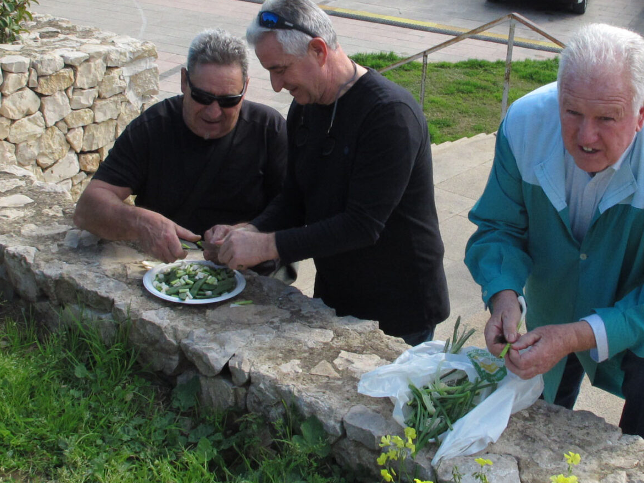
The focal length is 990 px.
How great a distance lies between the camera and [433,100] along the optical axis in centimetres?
1095

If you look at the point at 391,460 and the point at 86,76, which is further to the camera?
the point at 86,76

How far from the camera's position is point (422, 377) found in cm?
293

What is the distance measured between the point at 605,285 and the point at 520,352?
16.1 inches

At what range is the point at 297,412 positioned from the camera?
9.94ft

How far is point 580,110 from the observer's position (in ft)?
8.38

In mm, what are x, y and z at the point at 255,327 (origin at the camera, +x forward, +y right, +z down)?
(3395, -223, 292)

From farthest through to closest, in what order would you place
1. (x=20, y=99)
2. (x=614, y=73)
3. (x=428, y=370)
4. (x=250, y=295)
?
(x=20, y=99), (x=250, y=295), (x=428, y=370), (x=614, y=73)

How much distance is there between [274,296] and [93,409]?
2.51 ft

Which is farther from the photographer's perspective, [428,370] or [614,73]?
[428,370]

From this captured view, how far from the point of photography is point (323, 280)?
12.1 ft

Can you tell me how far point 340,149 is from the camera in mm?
3269

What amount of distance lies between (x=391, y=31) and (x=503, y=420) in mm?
11626

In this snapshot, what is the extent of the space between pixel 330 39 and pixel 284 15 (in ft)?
0.58

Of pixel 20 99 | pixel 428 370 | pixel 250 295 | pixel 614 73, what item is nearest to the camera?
pixel 614 73

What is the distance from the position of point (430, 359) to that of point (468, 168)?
19.4ft

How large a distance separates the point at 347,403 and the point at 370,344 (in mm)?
384

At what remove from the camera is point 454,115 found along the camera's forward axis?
34.6 ft

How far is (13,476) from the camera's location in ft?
9.89

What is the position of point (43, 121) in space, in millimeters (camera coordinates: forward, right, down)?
(7152, -1994, -861)

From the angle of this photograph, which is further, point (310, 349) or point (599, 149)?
point (310, 349)

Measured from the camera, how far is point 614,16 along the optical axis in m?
15.6

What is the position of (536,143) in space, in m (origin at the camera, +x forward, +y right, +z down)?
(2.87, 0.63, -0.29)
